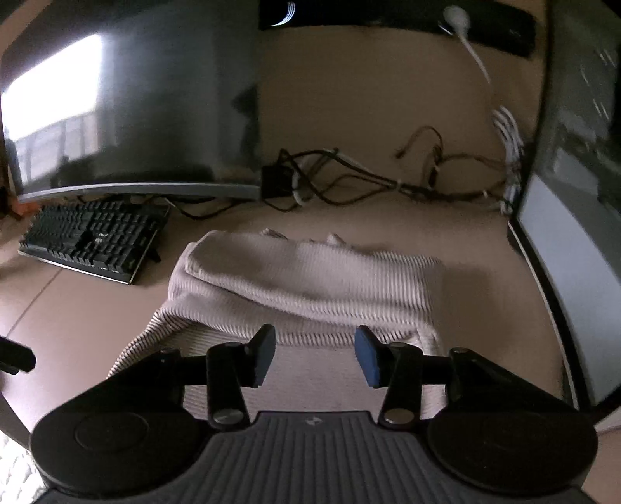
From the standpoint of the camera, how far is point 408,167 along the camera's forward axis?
1.464ft

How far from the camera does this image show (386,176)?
465 millimetres

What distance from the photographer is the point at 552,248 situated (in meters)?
0.267

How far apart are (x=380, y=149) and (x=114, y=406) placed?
47.8cm

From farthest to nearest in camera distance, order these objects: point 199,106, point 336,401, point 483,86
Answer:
point 483,86 > point 199,106 > point 336,401

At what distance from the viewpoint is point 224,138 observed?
0.285 metres

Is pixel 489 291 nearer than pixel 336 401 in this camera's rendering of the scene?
No

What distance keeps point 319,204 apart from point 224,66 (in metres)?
0.271

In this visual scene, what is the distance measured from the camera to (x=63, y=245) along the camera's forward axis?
35.7cm

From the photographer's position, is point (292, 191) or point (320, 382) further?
point (292, 191)

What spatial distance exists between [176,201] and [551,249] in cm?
58.1

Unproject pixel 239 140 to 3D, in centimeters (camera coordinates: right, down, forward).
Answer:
(-7.7, -13.4, 28.3)

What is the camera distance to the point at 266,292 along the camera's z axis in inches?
10.64

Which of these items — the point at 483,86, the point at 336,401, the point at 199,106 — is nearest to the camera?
the point at 336,401

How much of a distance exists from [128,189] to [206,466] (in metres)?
0.423

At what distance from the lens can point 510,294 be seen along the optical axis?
30.2 centimetres

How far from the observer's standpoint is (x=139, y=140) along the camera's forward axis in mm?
305

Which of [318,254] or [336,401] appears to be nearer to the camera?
[336,401]

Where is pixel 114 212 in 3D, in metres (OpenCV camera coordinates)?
(-0.319, -0.087, 0.384)

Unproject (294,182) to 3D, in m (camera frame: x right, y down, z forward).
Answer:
(-0.026, -0.127, 0.431)

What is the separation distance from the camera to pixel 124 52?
9.24 inches

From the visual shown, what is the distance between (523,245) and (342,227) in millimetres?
276

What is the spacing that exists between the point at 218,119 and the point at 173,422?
302 millimetres
